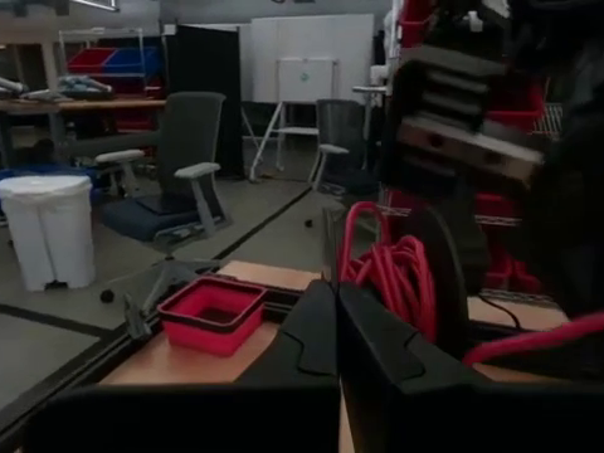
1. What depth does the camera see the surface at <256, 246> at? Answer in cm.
I'd say 292.1 centimeters.
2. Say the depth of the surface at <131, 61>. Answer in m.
About 4.541 meters from the camera.
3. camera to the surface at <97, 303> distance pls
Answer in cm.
It's 215.3 centimeters away.
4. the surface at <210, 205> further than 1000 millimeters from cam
Yes
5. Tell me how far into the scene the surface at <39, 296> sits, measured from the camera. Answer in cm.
The camera is 222.2 centimeters from the surface at <39, 296>.
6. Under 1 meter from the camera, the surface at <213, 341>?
Yes
